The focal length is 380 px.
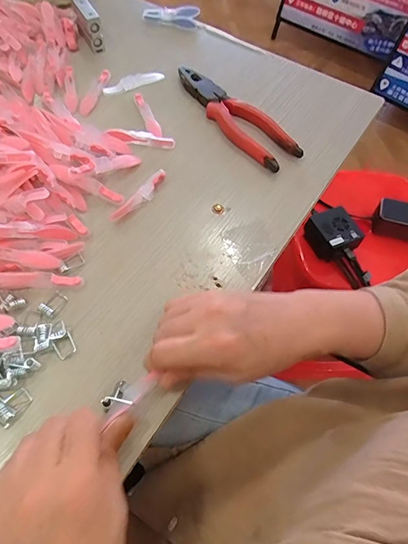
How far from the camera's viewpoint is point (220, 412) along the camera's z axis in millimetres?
366

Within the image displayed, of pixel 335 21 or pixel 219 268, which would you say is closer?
pixel 219 268

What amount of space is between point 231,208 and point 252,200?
0.082 ft

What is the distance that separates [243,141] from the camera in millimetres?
404

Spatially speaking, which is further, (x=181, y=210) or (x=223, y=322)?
(x=181, y=210)

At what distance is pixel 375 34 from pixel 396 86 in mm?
338

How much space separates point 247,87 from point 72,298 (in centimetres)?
34.9

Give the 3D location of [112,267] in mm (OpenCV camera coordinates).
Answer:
(-81, -4, 335)

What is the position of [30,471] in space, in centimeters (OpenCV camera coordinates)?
(-9.7, 11.1, 21.1)

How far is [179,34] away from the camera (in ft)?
1.73

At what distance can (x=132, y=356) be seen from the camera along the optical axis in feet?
0.97

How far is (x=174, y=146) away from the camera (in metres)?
0.41

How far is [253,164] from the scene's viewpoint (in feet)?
1.33

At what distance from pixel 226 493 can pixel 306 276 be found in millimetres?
419

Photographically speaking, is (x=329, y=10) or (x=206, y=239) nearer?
(x=206, y=239)

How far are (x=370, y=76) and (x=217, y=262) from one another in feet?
6.07

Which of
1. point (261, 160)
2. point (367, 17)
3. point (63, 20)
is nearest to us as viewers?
point (261, 160)

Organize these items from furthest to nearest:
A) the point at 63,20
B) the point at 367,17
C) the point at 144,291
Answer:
the point at 367,17
the point at 63,20
the point at 144,291

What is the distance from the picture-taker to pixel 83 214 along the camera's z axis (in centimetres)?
36.2

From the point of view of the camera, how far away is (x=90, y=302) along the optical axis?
12.45 inches

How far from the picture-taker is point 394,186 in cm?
78.0

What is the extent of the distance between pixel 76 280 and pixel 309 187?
244 mm

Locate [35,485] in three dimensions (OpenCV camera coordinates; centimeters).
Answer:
(-9.1, 11.5, 20.4)
